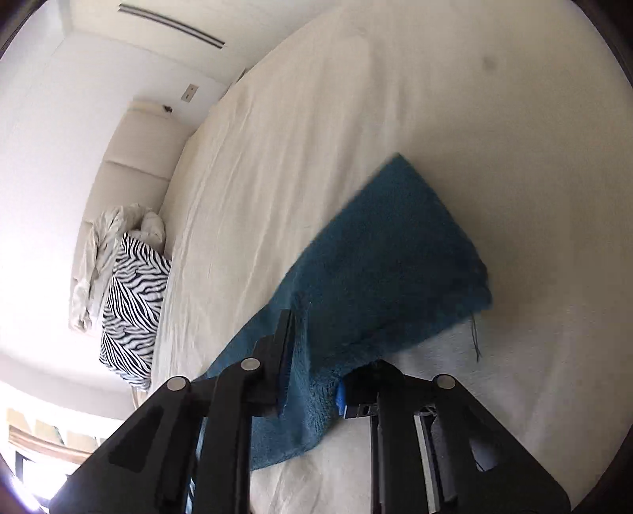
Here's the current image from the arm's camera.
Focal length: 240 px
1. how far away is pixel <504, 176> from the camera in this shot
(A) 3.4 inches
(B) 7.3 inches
A
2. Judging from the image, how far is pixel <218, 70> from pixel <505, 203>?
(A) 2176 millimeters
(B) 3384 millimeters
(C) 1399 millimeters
A
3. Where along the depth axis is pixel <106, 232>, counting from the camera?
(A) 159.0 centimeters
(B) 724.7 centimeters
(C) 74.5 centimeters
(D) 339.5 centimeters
C
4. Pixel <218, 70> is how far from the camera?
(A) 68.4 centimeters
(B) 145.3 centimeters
B
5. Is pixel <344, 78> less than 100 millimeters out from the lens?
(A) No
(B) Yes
A
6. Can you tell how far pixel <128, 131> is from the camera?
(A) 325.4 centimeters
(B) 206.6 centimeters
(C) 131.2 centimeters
C
